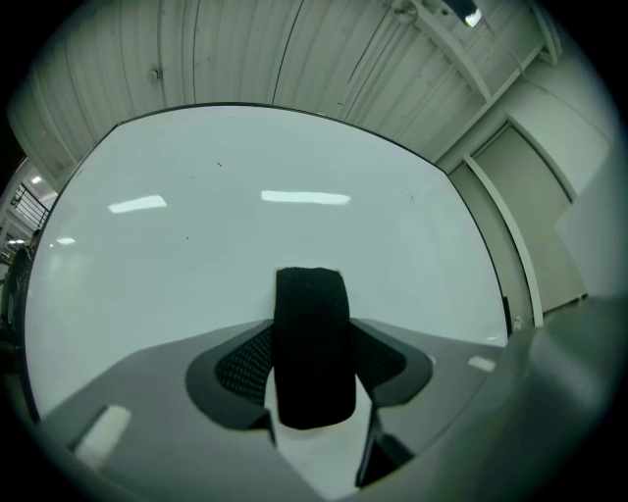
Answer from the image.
- What depth does the camera see the eraser at 311,347 at, in centimetres?
= 8.3
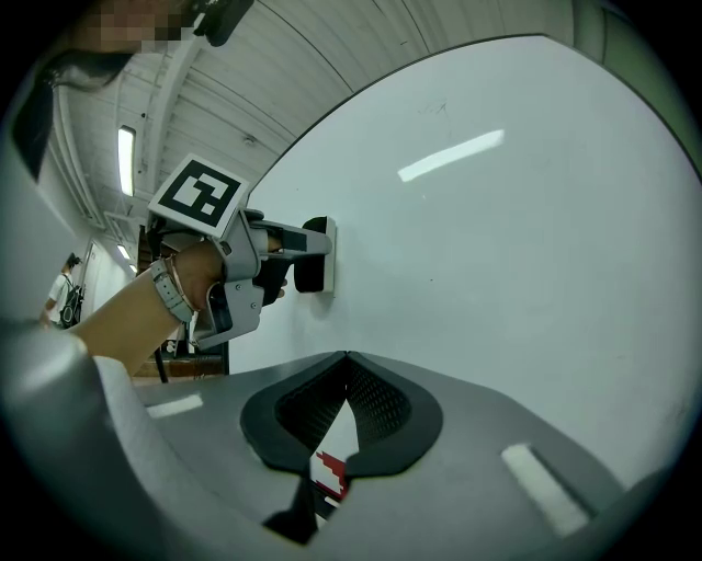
- What depth does the camera see pixel 436,339 at, in centimetres?
= 14.2
